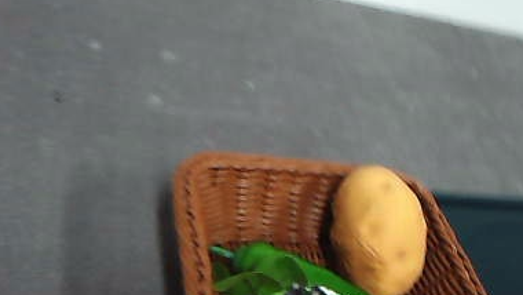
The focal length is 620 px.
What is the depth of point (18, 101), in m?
0.48
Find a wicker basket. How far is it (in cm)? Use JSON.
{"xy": [236, 200], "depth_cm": 42.6}
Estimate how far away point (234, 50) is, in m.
0.64
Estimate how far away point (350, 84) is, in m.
0.67
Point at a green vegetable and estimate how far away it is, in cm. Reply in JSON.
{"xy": [266, 269], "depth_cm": 36.7}
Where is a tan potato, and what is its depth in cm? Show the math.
Position in the image: (380, 228)
Opposite edges: (331, 234), (425, 234)
Size in the image = 425 - 331 = 94 px
True size: about 6.4 cm
Depth = focal length * true size / size in the image = 620 * 6.4 / 94 = 42.2 cm
